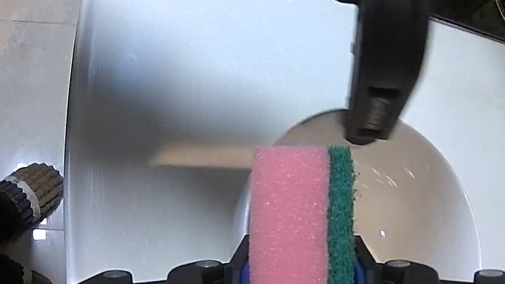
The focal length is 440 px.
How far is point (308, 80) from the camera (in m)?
0.339
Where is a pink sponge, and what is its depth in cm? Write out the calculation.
Pixel: (287, 213)
Opposite edges: (249, 252), (327, 254)
Span in the image = sqrt((327 - 249)**2 + (254 - 252)**2) = 78 px
True span ~ 2.2 cm
Depth = focal length * true span / span in the image = 440 * 2.2 / 78 = 12.4 cm
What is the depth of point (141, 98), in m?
0.270
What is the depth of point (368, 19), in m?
0.116
